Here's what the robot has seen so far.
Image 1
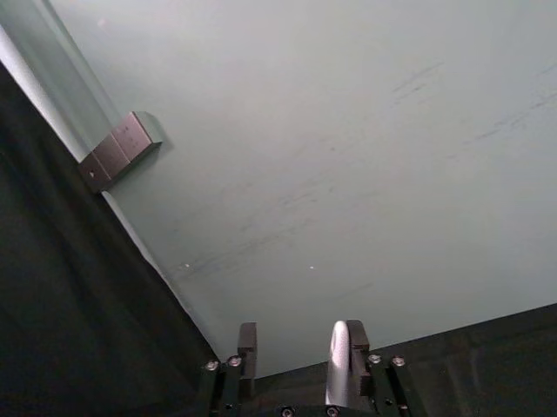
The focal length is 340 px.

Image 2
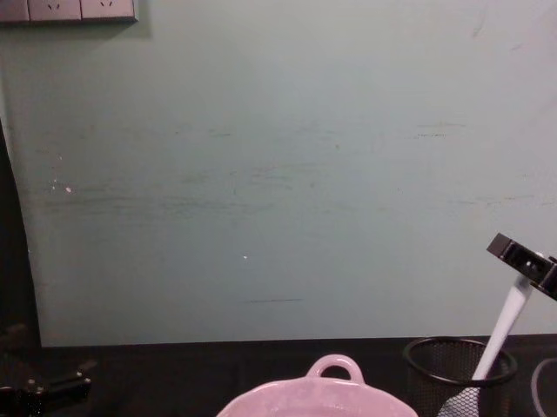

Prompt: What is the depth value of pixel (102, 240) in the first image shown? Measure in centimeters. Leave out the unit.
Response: 90.8

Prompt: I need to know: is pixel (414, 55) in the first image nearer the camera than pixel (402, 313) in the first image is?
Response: yes

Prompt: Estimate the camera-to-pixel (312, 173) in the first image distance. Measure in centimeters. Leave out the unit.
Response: 72.2

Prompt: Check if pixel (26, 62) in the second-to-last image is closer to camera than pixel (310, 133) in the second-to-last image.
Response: no

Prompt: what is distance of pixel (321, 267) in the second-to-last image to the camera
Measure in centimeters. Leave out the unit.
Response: 78.2

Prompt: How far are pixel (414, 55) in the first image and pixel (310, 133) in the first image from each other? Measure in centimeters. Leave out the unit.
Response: 23.3

